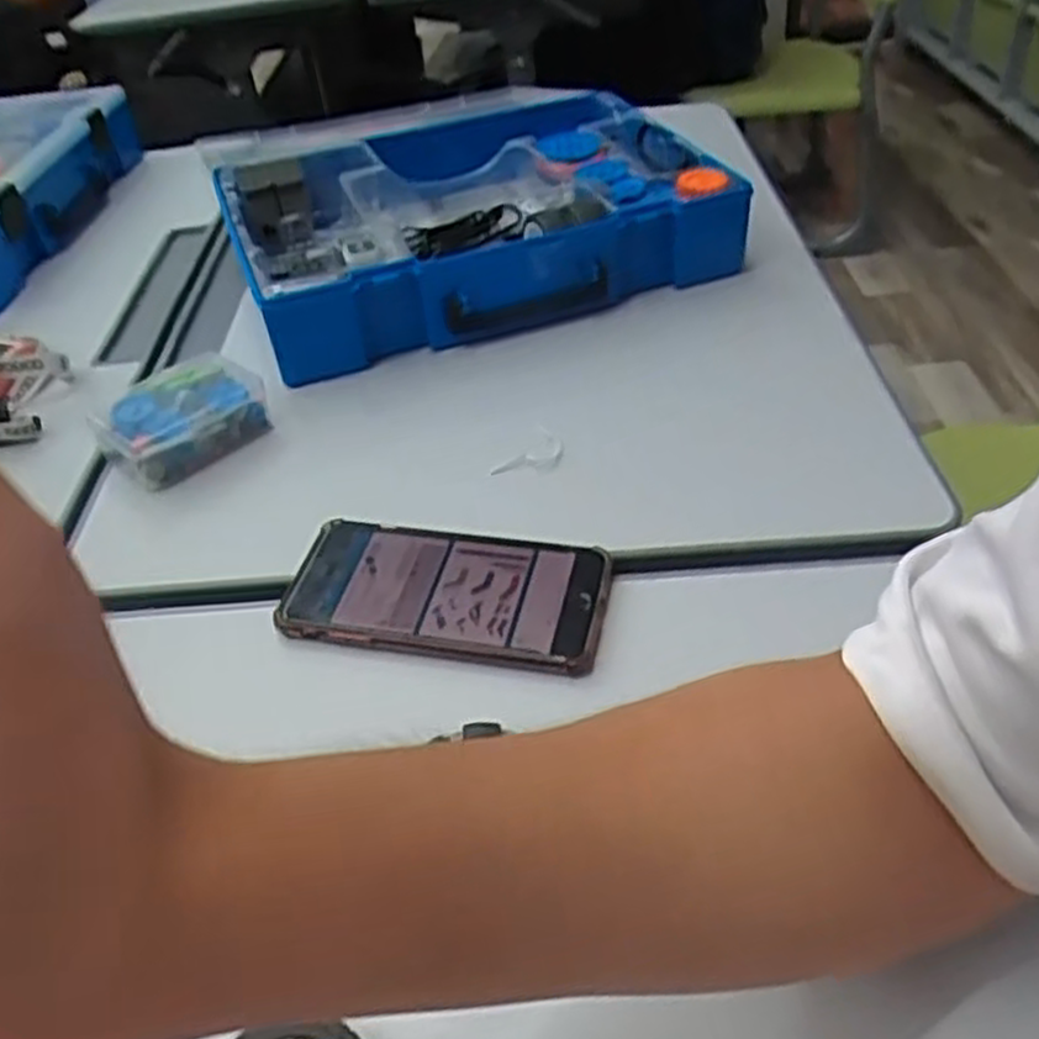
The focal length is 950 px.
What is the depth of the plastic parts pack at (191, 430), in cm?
61.1
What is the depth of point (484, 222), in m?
0.743
